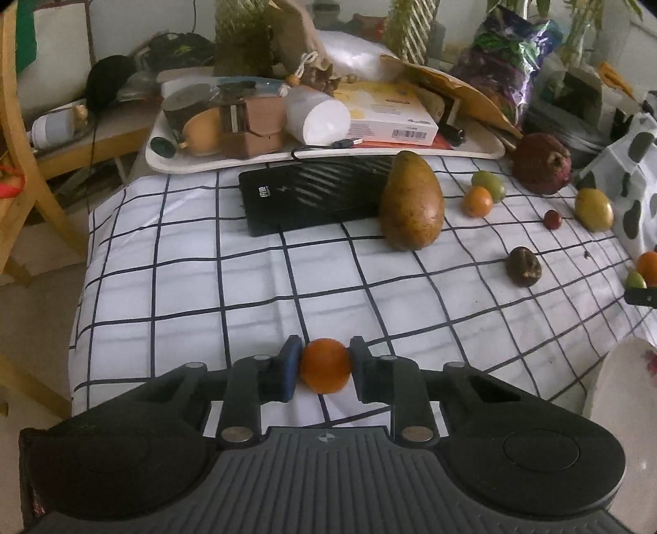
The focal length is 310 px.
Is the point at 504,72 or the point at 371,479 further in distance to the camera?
the point at 504,72

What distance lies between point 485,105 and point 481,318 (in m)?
0.26

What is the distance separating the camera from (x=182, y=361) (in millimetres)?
153

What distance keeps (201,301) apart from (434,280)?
6.16 inches

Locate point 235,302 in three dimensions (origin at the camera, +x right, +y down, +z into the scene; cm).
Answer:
(-5.5, 1.8, 17.9)

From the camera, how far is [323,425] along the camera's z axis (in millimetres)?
142

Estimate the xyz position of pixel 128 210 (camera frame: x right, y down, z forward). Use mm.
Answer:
(-164, -52, 212)

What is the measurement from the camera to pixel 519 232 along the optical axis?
252 millimetres

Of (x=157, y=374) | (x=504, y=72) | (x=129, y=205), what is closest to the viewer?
(x=157, y=374)

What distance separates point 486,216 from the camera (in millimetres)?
250

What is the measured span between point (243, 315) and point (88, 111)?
2.166 feet

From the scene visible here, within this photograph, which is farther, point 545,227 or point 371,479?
point 545,227

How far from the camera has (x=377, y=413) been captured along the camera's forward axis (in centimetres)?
14.9

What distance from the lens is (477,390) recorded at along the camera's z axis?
8.0 cm

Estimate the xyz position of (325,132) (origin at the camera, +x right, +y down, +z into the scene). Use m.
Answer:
(0.000, -0.127, 0.255)

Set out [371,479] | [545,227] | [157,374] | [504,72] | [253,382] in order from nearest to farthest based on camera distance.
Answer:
[371,479], [253,382], [157,374], [545,227], [504,72]

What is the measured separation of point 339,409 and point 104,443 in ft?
0.40

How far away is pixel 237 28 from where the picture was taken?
0.921 feet

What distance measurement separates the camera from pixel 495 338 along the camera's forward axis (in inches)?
7.15

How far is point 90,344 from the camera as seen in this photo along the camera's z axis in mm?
146

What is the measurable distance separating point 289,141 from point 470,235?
0.596 ft

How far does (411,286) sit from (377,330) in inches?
1.68

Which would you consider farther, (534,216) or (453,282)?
(534,216)
